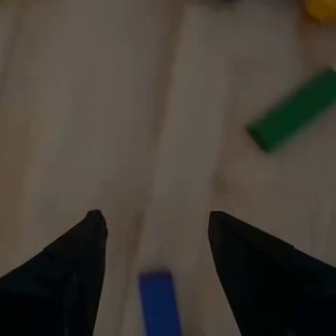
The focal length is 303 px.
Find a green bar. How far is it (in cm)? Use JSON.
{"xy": [298, 108], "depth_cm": 22.2}
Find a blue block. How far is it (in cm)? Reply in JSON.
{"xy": [159, 303], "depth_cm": 21.2}
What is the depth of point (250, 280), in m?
0.076
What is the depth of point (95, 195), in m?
0.237
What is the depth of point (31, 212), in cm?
23.7
